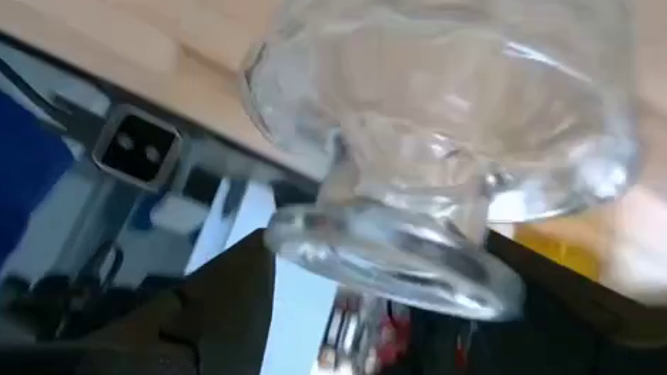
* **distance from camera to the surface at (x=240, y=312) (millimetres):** 77
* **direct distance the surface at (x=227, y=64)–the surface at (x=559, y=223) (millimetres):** 229
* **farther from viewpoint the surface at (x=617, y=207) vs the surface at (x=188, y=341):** surface at (x=617, y=207)
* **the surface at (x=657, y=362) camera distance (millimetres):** 52
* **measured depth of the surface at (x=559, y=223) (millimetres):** 301
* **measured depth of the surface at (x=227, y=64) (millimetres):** 233
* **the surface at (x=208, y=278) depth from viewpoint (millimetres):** 77
